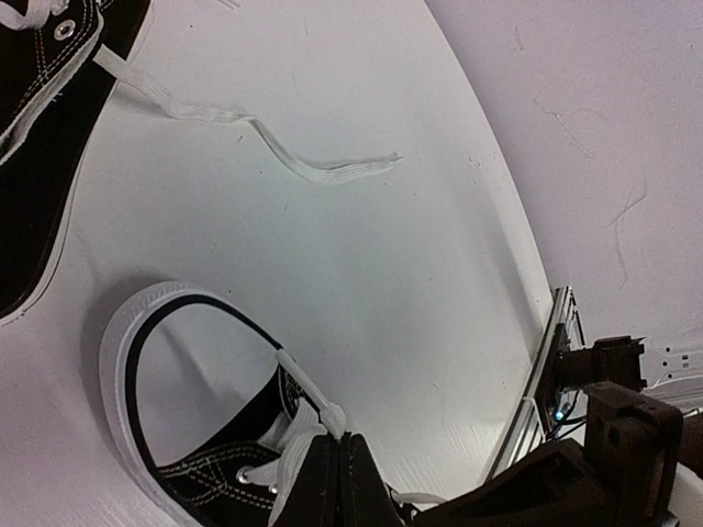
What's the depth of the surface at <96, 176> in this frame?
5.8 inches
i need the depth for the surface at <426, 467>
10.3 inches
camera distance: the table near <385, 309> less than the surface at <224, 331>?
Nope
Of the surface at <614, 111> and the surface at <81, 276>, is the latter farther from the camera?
Nope
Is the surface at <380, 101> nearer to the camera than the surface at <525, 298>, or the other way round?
The surface at <380, 101>
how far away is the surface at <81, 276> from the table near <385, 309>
7.8 inches
